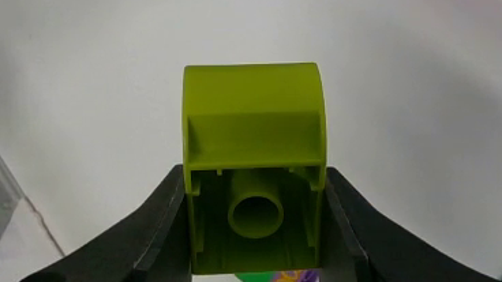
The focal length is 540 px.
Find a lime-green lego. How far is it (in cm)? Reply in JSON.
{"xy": [254, 117], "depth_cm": 11.6}
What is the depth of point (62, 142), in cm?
55.0
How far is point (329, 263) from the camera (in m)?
0.114
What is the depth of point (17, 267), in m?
0.580
